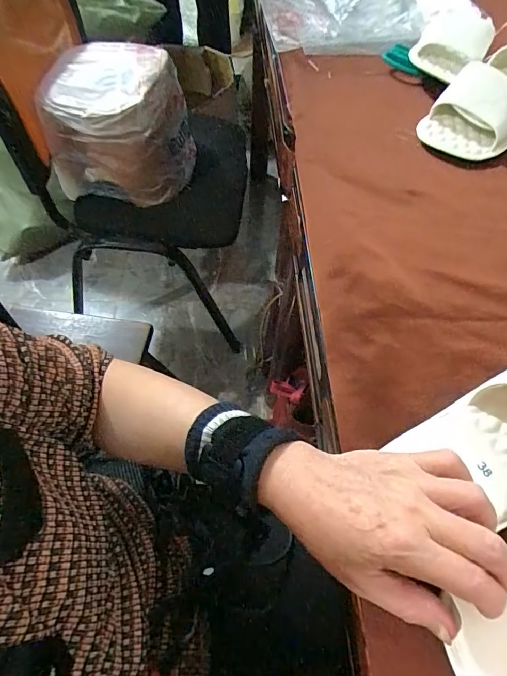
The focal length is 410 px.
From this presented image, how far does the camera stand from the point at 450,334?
0.361 m

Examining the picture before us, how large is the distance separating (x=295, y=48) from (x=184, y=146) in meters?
0.404

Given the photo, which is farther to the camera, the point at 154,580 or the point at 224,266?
the point at 224,266

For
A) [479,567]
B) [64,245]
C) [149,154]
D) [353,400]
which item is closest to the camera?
[479,567]

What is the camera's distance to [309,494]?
259 mm

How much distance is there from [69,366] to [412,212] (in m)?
0.374

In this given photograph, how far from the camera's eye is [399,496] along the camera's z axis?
24.3cm

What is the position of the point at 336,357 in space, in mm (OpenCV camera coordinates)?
(72, 17, 353)

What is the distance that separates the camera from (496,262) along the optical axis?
0.412m

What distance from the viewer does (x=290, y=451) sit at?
0.289 metres

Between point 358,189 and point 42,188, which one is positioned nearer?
point 358,189

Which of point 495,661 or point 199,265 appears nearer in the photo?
point 495,661

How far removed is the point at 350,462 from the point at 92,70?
3.100 ft

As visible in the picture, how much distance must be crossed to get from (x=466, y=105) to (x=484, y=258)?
21.2cm

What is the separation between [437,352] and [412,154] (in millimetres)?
282

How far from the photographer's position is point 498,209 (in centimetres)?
45.7

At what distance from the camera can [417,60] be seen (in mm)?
574

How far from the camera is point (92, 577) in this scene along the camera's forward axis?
27.4 cm

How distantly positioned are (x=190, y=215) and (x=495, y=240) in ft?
2.328

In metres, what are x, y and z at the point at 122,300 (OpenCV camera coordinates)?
(-0.444, -0.128, 1.389)

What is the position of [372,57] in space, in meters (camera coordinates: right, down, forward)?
(0.182, -0.430, 0.628)

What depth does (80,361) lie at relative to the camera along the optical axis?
336 millimetres

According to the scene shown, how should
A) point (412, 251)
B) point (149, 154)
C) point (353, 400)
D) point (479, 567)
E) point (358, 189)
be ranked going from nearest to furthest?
point (479, 567) → point (353, 400) → point (412, 251) → point (358, 189) → point (149, 154)
